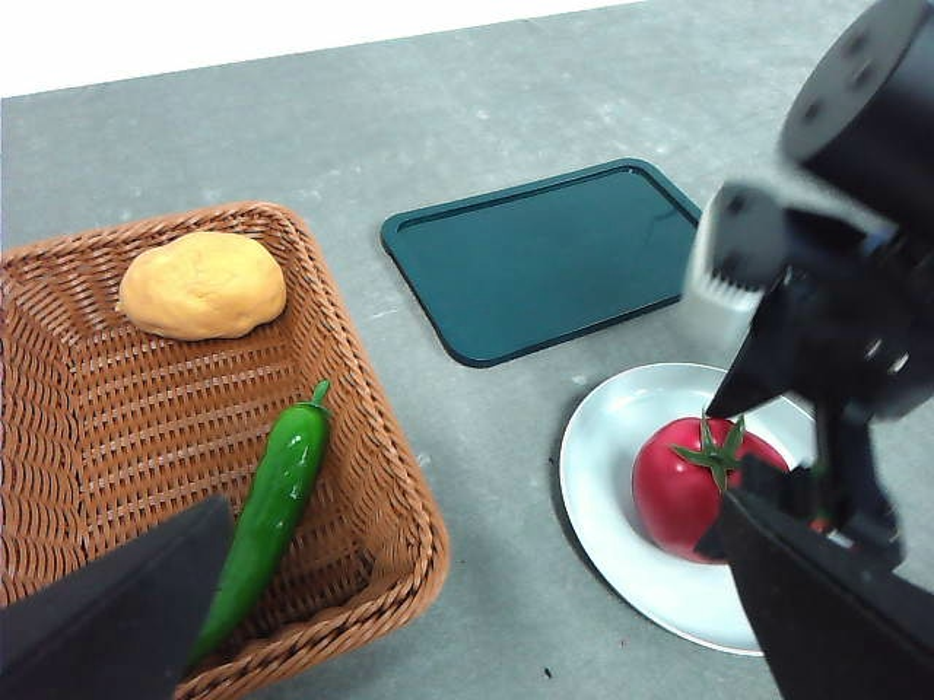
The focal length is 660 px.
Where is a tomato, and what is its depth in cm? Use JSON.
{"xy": [686, 489], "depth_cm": 34.6}
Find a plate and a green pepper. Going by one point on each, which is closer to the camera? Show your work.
Plate: at (599, 468), depth: about 41.0 cm
Green pepper: at (270, 503), depth: about 33.8 cm
Compare the depths: 33.8 < 41.0
Closer to the camera: green pepper
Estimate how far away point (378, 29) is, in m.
0.739
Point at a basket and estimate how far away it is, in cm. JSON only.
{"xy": [394, 498], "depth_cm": 32.9}
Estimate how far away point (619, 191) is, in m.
0.601
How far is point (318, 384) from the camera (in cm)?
38.8
